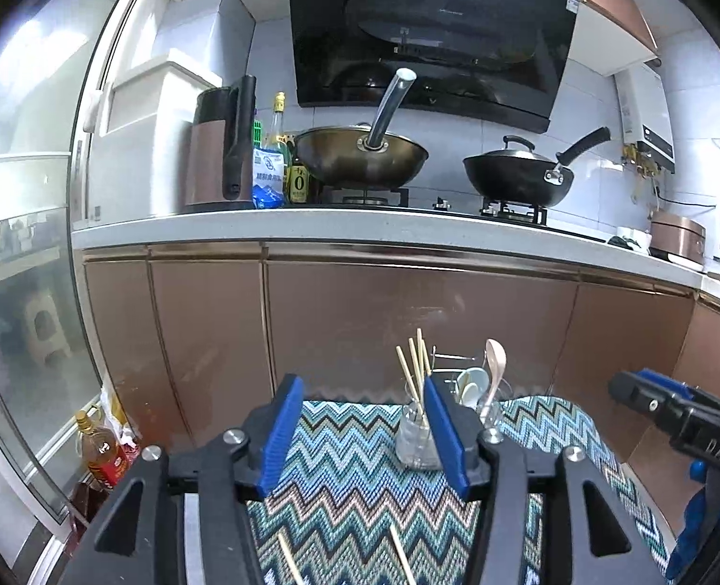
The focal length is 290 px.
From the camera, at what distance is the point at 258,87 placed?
0.859m

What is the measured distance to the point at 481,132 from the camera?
875 mm

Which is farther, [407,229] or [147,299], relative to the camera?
[147,299]

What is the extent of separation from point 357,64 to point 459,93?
1.134 ft

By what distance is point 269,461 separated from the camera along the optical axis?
0.070 metres

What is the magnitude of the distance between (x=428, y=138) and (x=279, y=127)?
50.6 centimetres

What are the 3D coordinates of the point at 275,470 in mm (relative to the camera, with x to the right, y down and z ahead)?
(-26, 53, 73)

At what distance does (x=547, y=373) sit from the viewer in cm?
49.3

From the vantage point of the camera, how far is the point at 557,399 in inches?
18.80

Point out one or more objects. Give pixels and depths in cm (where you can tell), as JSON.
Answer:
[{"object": "white counter", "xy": [368, 221], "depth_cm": 42.1}, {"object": "oil bottle", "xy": [99, 454]}]

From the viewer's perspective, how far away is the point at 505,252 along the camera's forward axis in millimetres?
425

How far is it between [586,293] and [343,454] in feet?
1.728

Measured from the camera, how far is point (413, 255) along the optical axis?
437mm

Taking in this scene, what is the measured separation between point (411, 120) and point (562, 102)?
68.7 cm

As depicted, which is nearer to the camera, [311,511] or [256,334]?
[311,511]

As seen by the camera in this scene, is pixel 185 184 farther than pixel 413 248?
Yes

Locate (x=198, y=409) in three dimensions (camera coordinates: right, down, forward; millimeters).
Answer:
(-373, 264, 558)

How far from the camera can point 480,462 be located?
0.219ft
